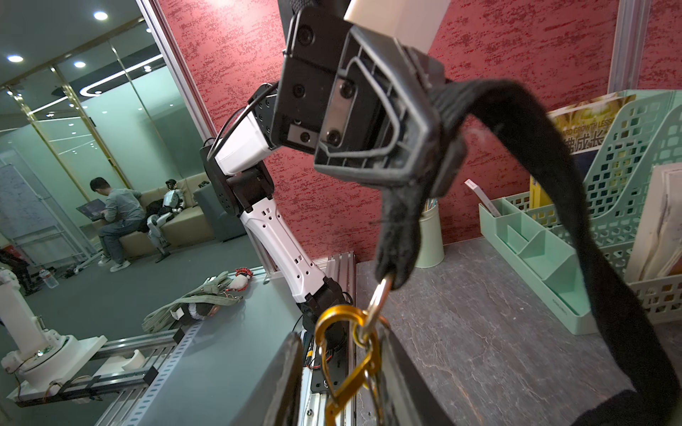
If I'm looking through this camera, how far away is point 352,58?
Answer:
approx. 10.1 centimetres
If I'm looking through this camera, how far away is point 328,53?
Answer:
approx. 11.3 centimetres
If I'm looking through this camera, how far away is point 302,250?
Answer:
approx. 46.6 centimetres
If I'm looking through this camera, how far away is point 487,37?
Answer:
approx. 55.0 centimetres
